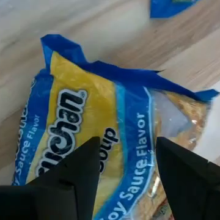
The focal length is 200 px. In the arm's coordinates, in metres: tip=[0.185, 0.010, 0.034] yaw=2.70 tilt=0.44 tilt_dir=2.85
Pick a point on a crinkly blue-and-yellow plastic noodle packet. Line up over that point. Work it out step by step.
Crinkly blue-and-yellow plastic noodle packet: at (108, 140)
Where the gripper would land: (126, 145)
Gap right in the picture ≈ -0.010 m
Gap up in the picture ≈ 0.003 m
Picture right, in the arm's axes = (cos(yaw), sin(yaw)) = (cos(2.70), sin(2.70)) = (-0.904, 0.427)
Picture up, in the arm's axes = (-sin(yaw), cos(yaw)) = (-0.427, -0.904)
Move = gap right * picture right + gap up * picture up = -0.010 * (-0.904, 0.427) + 0.003 * (-0.427, -0.904) = (0.008, -0.007) m
Goal = tip + move = (0.185, 0.010) + (0.008, -0.007) = (0.193, 0.003) m
Length of the move = sqrt(0.008^2 + (-0.007)^2) = 0.011 m
Lined up already (within 0.02 m)? 0.011 < 0.02, so yes
